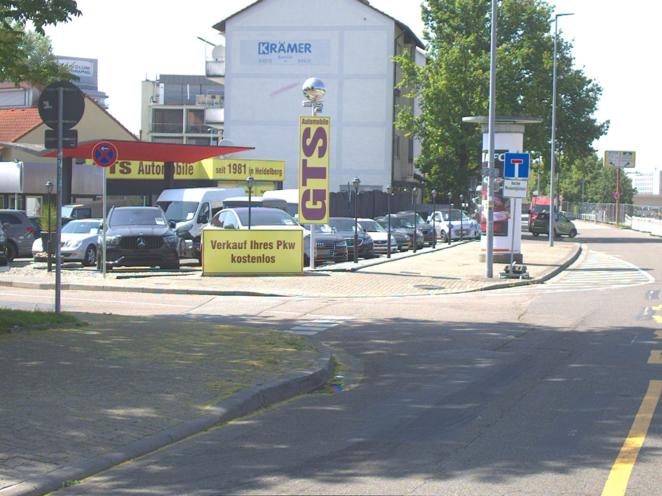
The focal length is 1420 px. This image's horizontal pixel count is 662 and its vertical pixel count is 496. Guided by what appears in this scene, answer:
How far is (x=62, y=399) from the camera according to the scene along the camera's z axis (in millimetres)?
10997

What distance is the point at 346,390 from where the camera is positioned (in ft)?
44.4

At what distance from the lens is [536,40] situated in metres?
79.7

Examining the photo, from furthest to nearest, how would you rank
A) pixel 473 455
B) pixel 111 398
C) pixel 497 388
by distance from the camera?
pixel 497 388, pixel 111 398, pixel 473 455

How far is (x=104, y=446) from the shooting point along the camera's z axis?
941 cm

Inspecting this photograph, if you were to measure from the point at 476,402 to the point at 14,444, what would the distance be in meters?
4.51

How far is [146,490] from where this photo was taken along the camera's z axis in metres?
8.35

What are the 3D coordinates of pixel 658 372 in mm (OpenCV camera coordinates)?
(3238, 1223, 14055)

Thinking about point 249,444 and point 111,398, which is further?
point 111,398

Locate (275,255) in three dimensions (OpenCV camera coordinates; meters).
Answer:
(-1.31, 0.17, 33.37)

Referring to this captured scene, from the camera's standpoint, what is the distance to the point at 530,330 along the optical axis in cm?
1923

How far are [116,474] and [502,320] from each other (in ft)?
41.0

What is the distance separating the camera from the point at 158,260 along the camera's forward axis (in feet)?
116

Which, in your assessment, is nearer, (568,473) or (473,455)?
(568,473)

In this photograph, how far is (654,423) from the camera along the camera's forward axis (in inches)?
424

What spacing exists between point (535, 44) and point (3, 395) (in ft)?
233

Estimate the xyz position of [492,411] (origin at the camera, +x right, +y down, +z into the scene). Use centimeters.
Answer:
(135, 135, 1180)

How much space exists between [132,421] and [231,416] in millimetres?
922

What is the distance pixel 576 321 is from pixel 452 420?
10.2 m

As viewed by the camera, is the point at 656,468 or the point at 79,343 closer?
the point at 656,468

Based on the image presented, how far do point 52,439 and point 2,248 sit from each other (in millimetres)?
28684

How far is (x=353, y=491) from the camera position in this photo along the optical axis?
8281 millimetres

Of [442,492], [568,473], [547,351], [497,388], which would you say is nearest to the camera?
[442,492]
